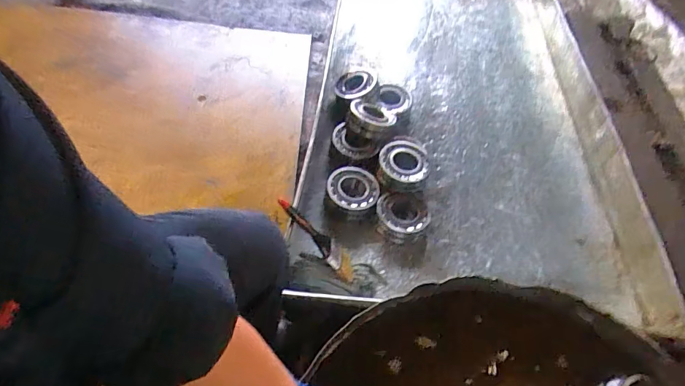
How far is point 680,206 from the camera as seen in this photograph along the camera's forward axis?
103.4cm

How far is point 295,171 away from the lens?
3.505 ft

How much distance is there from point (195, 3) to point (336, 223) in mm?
1204

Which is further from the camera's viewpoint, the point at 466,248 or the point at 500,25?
the point at 500,25

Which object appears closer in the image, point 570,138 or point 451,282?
point 451,282

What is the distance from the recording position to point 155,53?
1332 millimetres

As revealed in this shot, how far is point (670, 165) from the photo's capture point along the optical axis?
42.73 inches

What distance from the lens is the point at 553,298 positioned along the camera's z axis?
0.579m

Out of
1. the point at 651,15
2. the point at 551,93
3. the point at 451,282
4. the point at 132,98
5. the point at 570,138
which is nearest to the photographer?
the point at 451,282

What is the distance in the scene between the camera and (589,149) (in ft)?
3.306

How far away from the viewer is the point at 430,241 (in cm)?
86.8

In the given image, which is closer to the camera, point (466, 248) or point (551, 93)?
point (466, 248)

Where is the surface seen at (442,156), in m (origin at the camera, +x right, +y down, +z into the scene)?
(0.245, -0.089, 1.017)

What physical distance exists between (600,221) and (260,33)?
114.3 centimetres

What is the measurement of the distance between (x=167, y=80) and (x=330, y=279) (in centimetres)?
89.8

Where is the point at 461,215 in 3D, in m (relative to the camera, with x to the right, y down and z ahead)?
(0.265, 0.050, 0.925)

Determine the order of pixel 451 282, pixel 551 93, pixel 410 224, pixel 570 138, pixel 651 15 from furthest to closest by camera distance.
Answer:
1. pixel 651 15
2. pixel 551 93
3. pixel 570 138
4. pixel 410 224
5. pixel 451 282

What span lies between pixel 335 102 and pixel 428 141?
9.93 inches

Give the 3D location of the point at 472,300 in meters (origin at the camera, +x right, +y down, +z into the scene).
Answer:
(0.180, 0.148, 0.578)

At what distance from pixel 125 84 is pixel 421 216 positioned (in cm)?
102.8

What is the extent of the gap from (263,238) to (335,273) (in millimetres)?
335

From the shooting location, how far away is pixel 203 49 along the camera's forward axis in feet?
4.460

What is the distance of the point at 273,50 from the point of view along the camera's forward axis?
139.0cm
